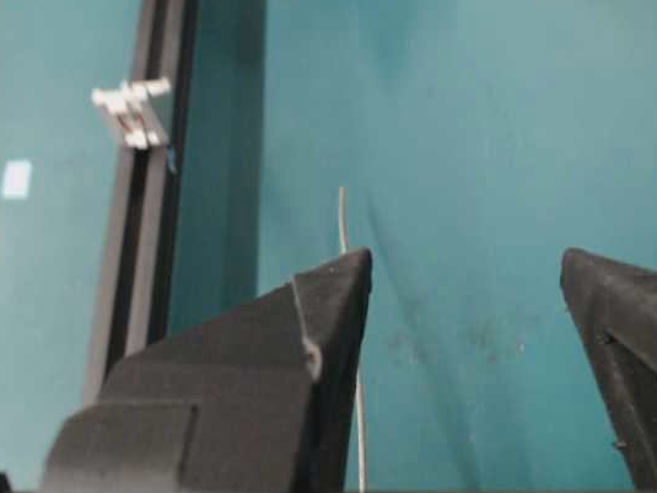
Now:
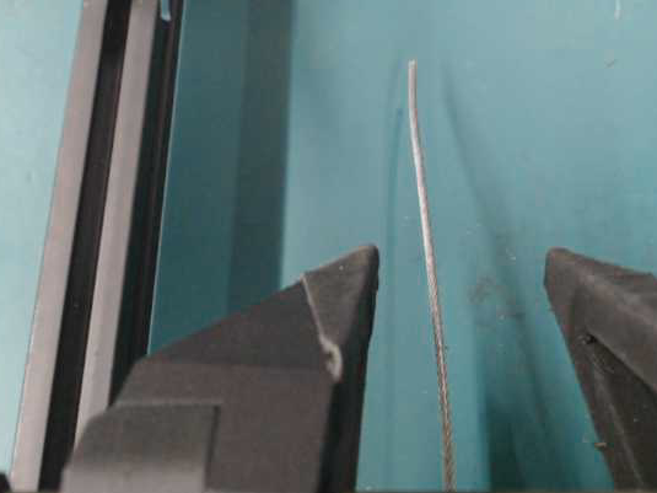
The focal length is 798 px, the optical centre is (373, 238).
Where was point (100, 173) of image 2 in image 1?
[129, 274]
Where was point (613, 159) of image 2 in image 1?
[486, 246]
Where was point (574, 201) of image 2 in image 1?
[459, 277]
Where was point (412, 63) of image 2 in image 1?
[342, 188]
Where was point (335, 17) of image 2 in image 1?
[290, 163]
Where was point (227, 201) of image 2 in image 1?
[217, 293]
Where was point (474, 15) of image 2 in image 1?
[387, 155]
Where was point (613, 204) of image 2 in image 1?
[486, 277]
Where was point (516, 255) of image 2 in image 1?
[420, 316]
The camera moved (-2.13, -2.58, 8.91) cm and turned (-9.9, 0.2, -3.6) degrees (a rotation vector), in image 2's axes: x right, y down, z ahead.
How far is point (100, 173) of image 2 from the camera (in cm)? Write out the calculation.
Same point in image 1: (129, 274)
Lens distortion: small
Corrected for the turn = (129, 274) rotated by (9.9, -0.2, 3.6) degrees = (126, 120)
Parallax in y = 120 − 173 = -53 px
Pixels from centre = 120 − 238 = -118 px
Depth = (focal length × move down − pixels from centre × move ahead) / parallax = (798 × (-2.58) − (-118) × 8.91) / (-53) = (-2058.84 − (-1051.38)) / (-53) = -1007.46 / (-53) = 19.0 cm
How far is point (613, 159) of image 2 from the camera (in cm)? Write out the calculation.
Same point in image 1: (486, 246)
Lens distortion: small
Corrected for the turn = (486, 246) rotated by (9.9, -0.2, 3.6) degrees = (488, 114)
Parallax in x = 488 − 613 = -125 px
Pixels from centre = 488 − 373 = 115 px
Depth = (focal length × move right − pixels from centre × move ahead) / parallax = (798 × (-2.13) − 115 × 8.91) / (-125) = (-1699.74 − 1024.65) / (-125) = -2724.39 / (-125) = 21.8 cm
